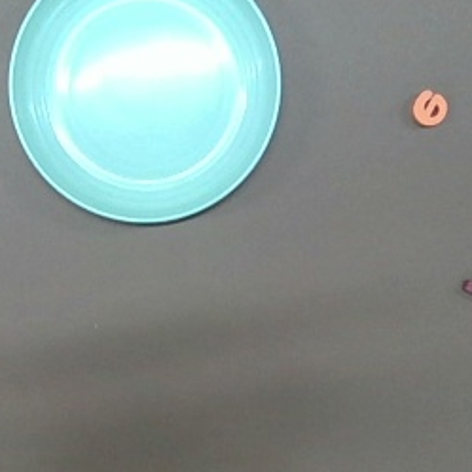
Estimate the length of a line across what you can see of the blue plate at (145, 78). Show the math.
Actual size ≈ 19.6 cm
Opposite edges: (10, 85), (279, 85)
Size in the image = 279 - 10 = 269 px
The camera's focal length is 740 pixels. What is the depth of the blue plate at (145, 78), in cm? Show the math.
Depth = focal length * actual size / size in the image = 740 * 19.6 / 269 = 53.9 cm
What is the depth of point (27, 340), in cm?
58.1
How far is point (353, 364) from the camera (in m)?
0.584
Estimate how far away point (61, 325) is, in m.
0.580
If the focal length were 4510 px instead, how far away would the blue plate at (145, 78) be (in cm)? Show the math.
Depth = focal length * actual size / size in the image = 4510 * 19.6 / 269 = 328.6 cm
